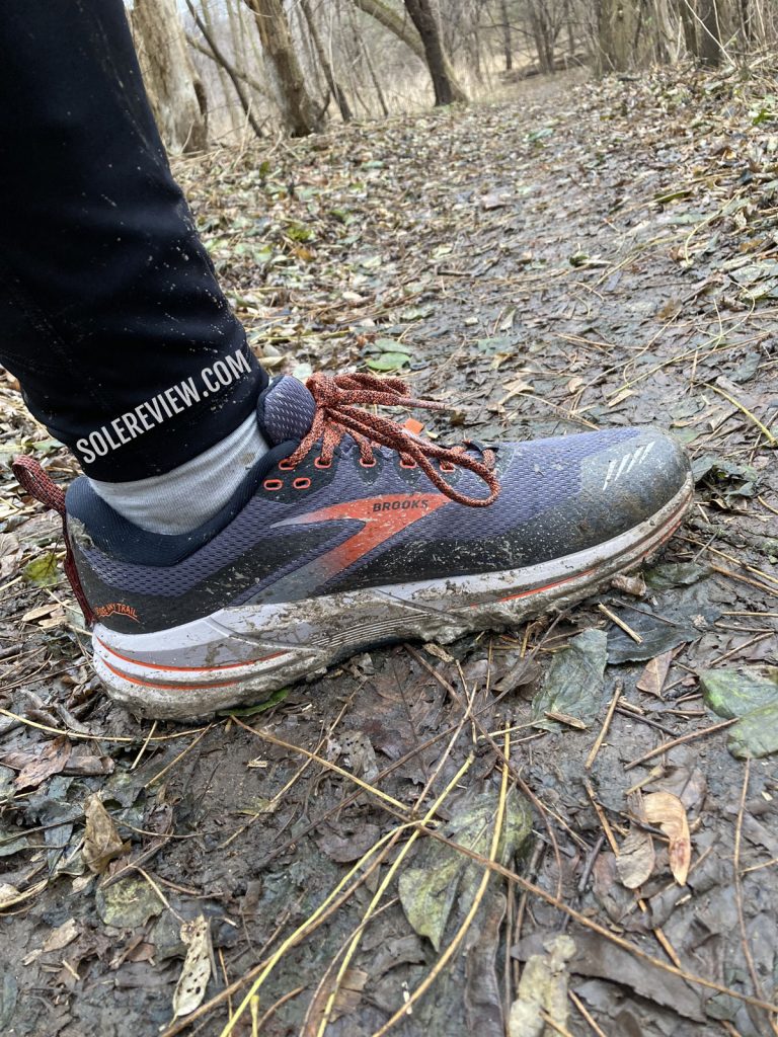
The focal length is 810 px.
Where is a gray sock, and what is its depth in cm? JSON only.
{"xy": [186, 484], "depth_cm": 34.5}
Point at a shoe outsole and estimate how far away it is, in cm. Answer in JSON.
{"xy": [349, 624], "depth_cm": 38.8}
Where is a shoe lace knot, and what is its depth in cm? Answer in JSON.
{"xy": [386, 431], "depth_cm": 38.5}
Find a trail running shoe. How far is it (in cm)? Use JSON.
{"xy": [357, 546], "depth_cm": 37.4}
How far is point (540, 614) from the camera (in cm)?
39.6
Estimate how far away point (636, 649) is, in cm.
37.2
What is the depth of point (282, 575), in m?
0.37
